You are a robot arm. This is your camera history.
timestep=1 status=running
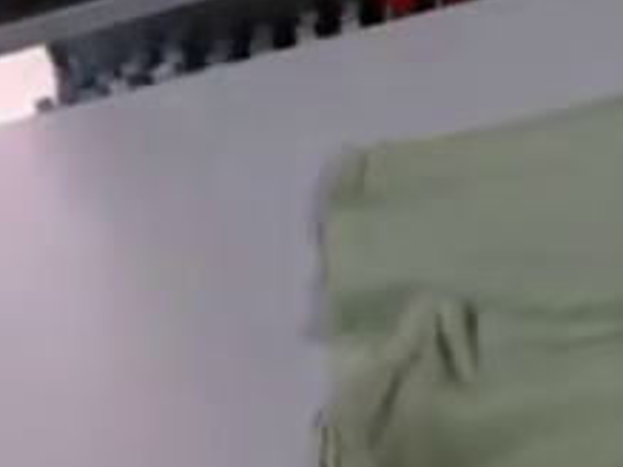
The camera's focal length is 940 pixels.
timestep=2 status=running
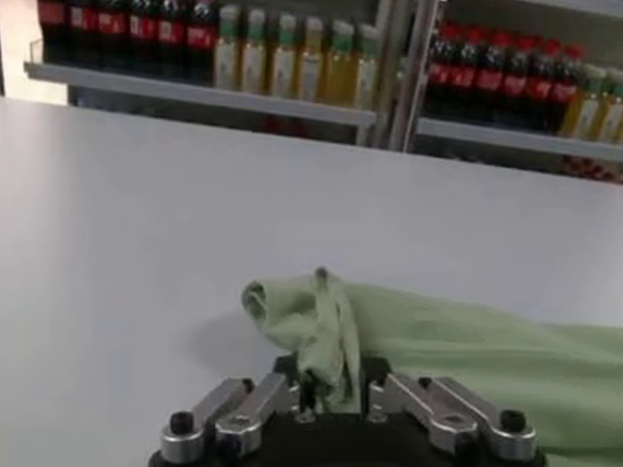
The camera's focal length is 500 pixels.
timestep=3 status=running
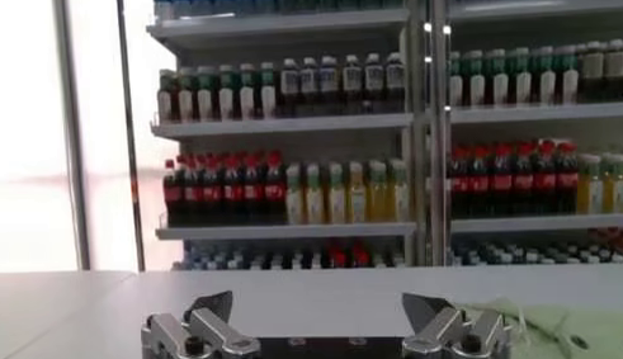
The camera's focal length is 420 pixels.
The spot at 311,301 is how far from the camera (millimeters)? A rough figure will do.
569 mm.

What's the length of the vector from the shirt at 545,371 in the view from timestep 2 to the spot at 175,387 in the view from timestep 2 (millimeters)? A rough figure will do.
175 mm.

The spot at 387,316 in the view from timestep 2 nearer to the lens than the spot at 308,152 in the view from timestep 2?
Yes.

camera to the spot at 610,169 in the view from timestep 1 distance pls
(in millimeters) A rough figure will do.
398 mm.

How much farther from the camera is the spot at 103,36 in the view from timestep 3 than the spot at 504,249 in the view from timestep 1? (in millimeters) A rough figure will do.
1653 mm.

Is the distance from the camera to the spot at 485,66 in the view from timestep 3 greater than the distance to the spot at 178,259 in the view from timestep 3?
No.

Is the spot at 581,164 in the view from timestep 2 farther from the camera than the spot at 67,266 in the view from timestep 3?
No.

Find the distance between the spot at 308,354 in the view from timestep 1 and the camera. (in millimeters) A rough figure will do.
365 mm.

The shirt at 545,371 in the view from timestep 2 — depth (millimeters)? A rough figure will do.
243 mm.

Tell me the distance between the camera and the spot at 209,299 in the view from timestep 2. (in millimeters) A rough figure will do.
282 mm.

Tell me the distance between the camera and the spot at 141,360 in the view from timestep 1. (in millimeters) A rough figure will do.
392 mm.

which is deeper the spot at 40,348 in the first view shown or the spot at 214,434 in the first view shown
The spot at 40,348 in the first view shown.

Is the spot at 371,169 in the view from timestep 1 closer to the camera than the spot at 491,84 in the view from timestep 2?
Yes.

